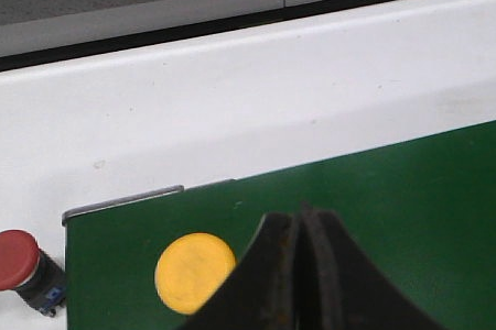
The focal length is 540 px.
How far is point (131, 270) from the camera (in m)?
0.328
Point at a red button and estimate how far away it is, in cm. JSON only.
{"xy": [7, 259], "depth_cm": 32.8}
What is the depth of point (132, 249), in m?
0.335
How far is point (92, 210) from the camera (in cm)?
34.6
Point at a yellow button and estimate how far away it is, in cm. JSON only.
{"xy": [193, 266], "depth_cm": 27.3}
